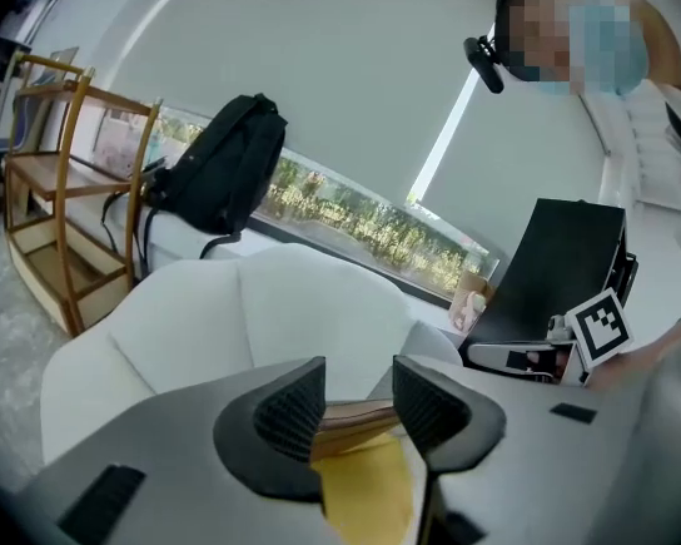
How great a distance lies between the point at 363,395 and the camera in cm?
44.5

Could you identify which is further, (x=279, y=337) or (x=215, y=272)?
(x=279, y=337)

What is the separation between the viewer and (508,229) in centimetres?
75.9

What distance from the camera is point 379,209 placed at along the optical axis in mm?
930

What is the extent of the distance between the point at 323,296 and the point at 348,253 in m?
0.505

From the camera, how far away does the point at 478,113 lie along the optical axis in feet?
1.834

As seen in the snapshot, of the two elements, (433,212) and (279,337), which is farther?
(433,212)

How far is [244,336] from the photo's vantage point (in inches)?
14.07

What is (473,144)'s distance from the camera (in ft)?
2.015

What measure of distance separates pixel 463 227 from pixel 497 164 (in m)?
0.374

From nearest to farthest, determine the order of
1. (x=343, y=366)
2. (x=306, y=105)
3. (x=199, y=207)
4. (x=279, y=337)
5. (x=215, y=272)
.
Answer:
(x=215, y=272), (x=279, y=337), (x=343, y=366), (x=199, y=207), (x=306, y=105)

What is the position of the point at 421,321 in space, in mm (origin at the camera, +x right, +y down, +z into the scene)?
(234, 146, 514)

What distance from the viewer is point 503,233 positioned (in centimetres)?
76.5

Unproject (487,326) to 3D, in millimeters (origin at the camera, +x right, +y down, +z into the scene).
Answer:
(552, 213, 580)

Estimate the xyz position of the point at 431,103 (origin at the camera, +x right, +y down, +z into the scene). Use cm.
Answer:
(36.1, -71.2, 56.4)

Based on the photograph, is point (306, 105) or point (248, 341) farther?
point (306, 105)

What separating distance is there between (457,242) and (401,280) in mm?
458

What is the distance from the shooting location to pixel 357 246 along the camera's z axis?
39.40 inches

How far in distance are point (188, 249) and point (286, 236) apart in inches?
15.52

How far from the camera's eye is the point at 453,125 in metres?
0.599

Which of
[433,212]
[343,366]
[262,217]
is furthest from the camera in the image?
[262,217]

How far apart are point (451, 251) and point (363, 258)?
0.570m

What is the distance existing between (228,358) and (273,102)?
2.461ft
